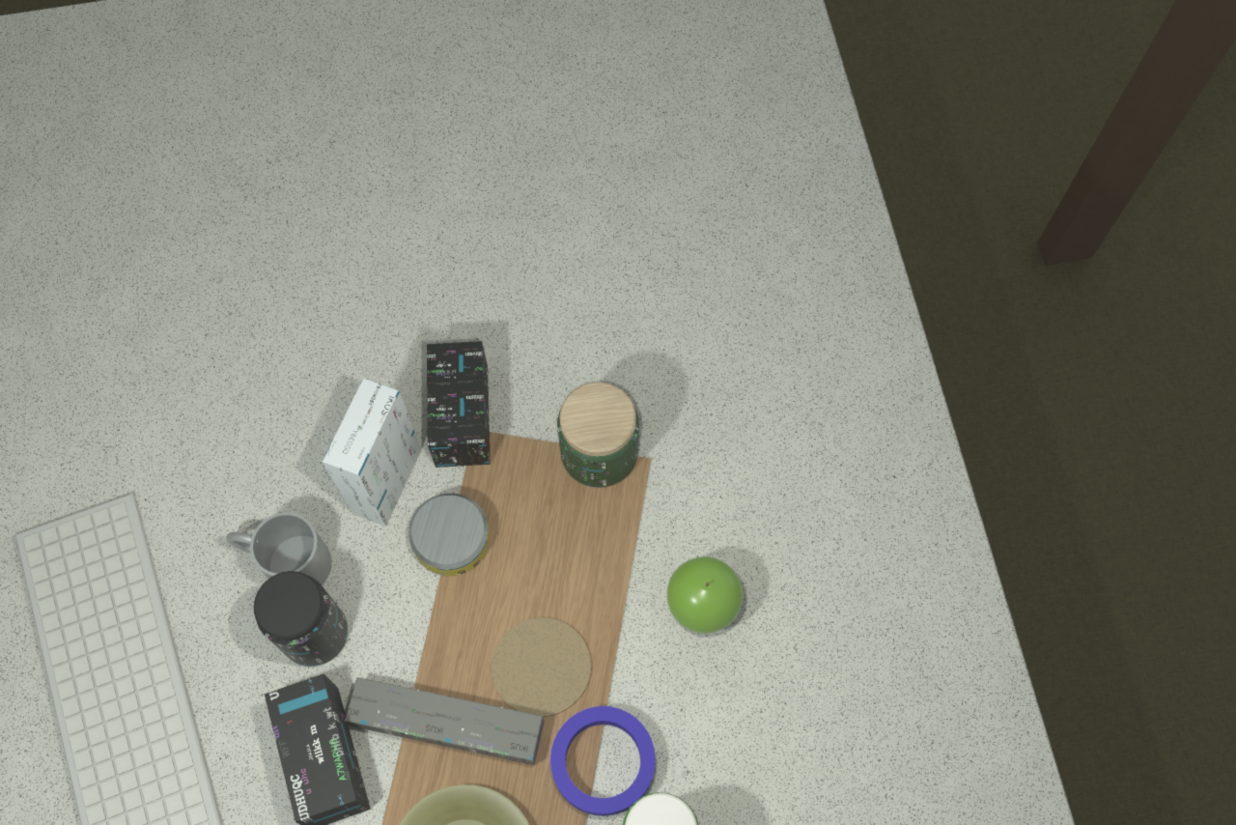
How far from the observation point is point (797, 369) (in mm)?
1535

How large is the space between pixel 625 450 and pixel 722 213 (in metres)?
0.373

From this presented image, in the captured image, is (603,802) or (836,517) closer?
(603,802)

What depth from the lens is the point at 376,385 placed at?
4.415 feet

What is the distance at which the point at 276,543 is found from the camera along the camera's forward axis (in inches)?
56.77

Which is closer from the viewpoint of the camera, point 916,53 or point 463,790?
point 463,790

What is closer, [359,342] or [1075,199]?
[359,342]

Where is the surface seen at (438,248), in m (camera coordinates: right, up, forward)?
(-0.214, 0.196, 1.597)

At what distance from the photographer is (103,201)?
5.328 ft

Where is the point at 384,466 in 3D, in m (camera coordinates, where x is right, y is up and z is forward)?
(-0.242, -0.056, 1.384)

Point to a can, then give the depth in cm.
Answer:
[449,534], 142.0 cm

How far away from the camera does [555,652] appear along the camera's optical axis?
140.3cm

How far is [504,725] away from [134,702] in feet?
1.262

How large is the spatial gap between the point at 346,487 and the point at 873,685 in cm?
58.6

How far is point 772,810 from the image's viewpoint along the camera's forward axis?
134.7 cm

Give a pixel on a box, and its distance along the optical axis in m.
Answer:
(445,721), 1.346 m

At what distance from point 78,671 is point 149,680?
0.246ft

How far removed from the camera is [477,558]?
142.4cm

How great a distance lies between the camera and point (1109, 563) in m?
2.253
